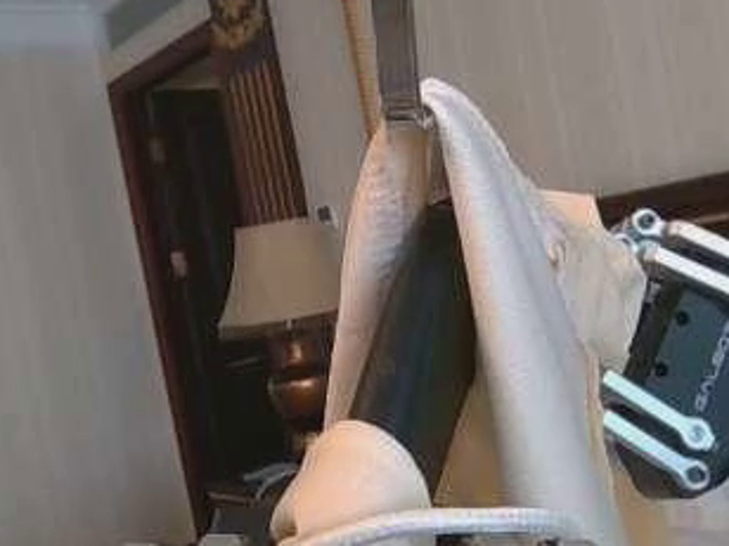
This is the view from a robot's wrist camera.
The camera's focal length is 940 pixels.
(1) What distance separates the surface at column 292, row 308 from the camera? A rough figure will do.
Solution: 2.6 m.
(2) Find the distance between the surface at column 342, row 190 and the camera. A rough figure will do.
Solution: 2.9 m.
(3) Which one's nearer, the surface at column 285, row 275 or the surface at column 150, row 417?
Solution: The surface at column 285, row 275.
